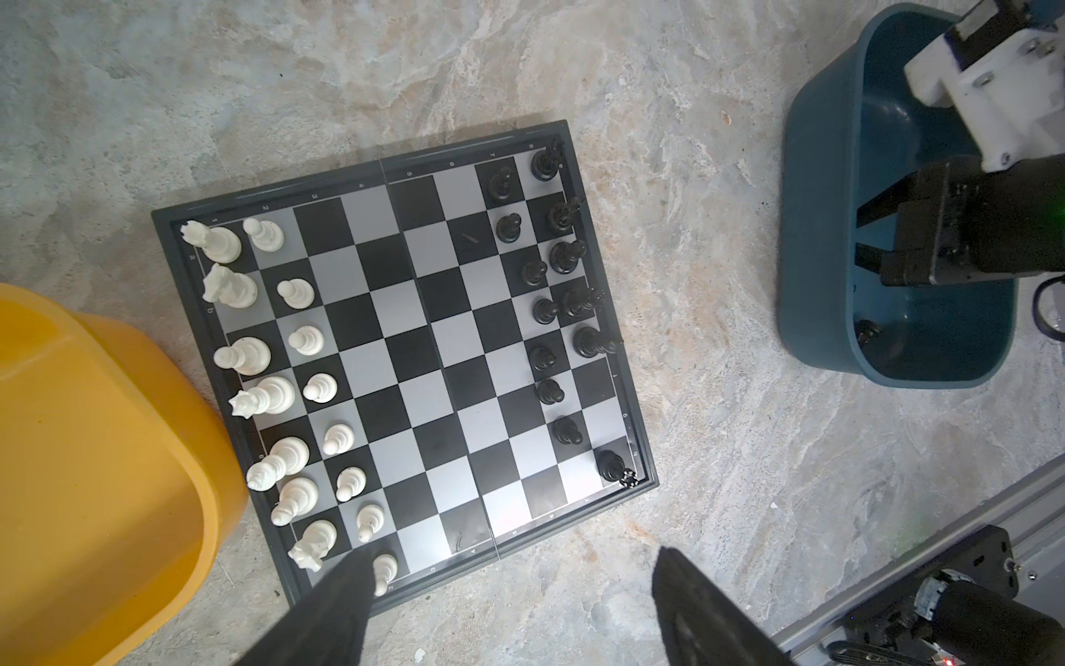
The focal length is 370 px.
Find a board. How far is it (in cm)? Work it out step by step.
Position in the image: (419, 311)
Edges: (225, 422), (617, 322)
Span in pixels = sqrt((617 - 225)**2 + (422 - 322)**2) = 405 px
Physical span ~ 24.9 cm
Distance from the camera = focal length * physical span / span in pixels = 370 * 24.9 / 405 = 22.7 cm
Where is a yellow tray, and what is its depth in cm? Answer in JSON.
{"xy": [123, 489], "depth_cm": 21.8}
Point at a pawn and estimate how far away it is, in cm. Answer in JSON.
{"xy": [294, 289], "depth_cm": 20.0}
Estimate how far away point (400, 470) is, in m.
0.233
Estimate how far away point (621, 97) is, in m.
0.282
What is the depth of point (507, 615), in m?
0.273
